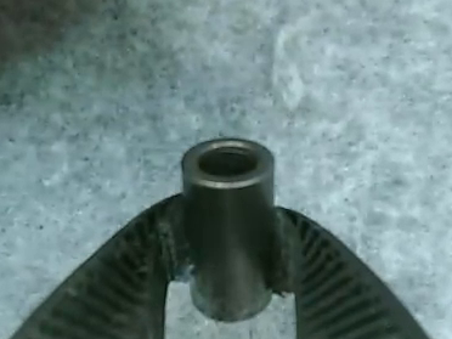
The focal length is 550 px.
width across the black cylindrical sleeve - 20 millimeters
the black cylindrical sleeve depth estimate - 108 millimeters
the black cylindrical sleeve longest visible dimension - 40 millimeters
